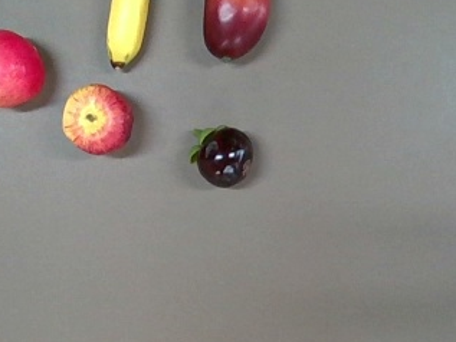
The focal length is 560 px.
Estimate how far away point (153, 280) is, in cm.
63.8
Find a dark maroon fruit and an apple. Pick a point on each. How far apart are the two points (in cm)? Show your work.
Dark maroon fruit: at (222, 153), depth ~ 55.8 cm
Apple: at (98, 119), depth ~ 54.6 cm
Gap across the image ~ 12.5 cm
Depth gap = 55.8 - 54.6 = 1.2 cm
Straight-line distance = sqrt(gap across the image**2 + depth gap**2) = sqrt(12.5**2 + 1.2**2) = 12.6 cm
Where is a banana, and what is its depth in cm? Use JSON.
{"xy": [130, 33], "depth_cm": 55.7}
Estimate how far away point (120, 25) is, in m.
0.554
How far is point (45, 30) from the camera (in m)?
0.593
